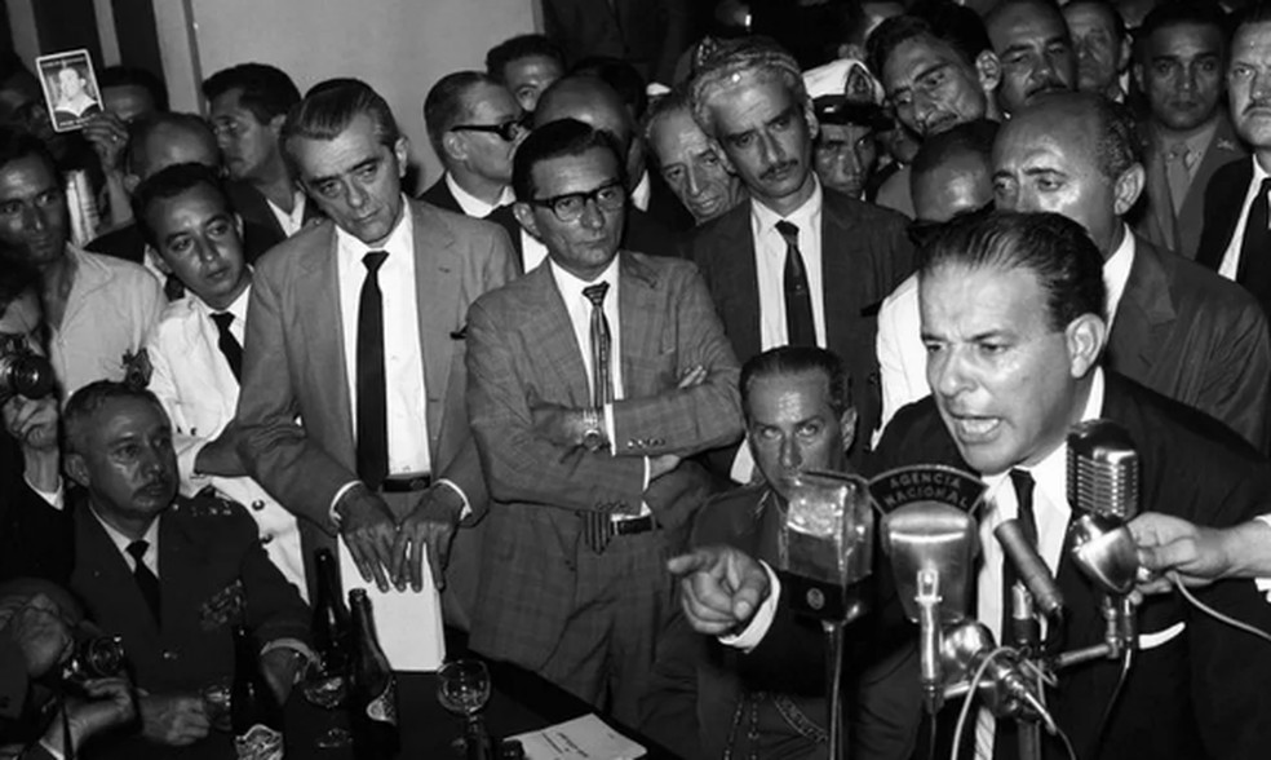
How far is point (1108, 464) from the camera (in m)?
1.681
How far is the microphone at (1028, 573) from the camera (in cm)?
170.1
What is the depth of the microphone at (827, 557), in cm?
162.8
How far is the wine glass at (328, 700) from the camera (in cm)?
302.5
